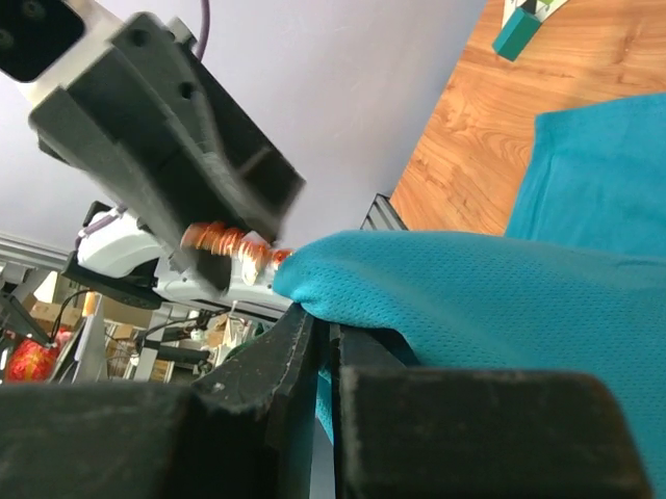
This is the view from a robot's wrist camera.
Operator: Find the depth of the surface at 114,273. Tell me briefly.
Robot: 51.0 centimeters, roughly.
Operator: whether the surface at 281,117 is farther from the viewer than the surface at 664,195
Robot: yes
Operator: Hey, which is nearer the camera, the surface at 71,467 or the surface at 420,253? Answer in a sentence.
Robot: The surface at 71,467 is closer to the camera.
